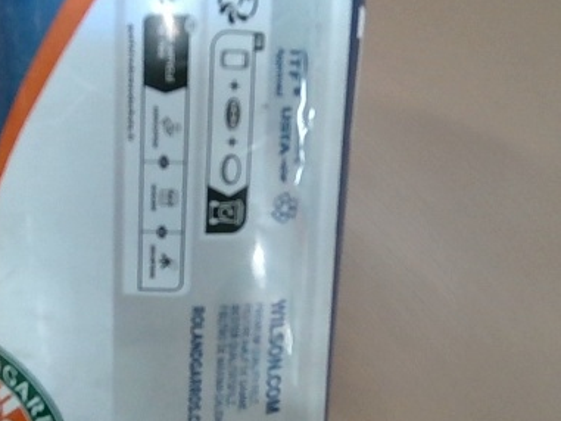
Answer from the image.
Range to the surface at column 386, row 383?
Relative to the camera, the surface at column 386, row 383 sits at a depth of 224 millimetres.
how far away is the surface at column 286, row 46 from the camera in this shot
The camera sees the surface at column 286, row 46 at a depth of 83 millimetres.
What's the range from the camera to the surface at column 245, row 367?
From the lens, the surface at column 245, row 367 is about 90 millimetres away.
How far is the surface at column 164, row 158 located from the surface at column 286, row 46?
Between the surface at column 164, row 158 and the surface at column 286, row 46, the distance is 24 millimetres.
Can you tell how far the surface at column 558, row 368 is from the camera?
The surface at column 558, row 368 lies at roughly 228 millimetres from the camera.
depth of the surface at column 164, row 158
In camera coordinates, the surface at column 164, row 158 has a depth of 81 millimetres.
